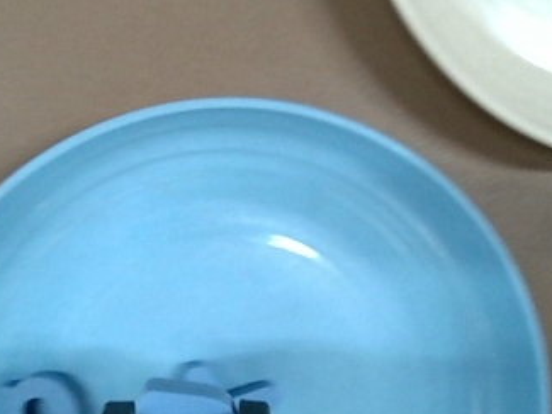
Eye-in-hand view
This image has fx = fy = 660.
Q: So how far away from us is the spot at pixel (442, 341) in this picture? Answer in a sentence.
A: In this image, the depth of the spot at pixel (442, 341) is roughly 0.221 metres.
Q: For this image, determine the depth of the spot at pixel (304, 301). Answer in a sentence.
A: Looking through the camera, the spot at pixel (304, 301) is about 0.216 metres away.
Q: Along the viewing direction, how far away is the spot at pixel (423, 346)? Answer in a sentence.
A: From where the picture was taken, the spot at pixel (423, 346) is about 0.222 metres away.
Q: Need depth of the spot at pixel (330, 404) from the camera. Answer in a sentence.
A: The spot at pixel (330, 404) appears at a camera distance of 0.219 metres.
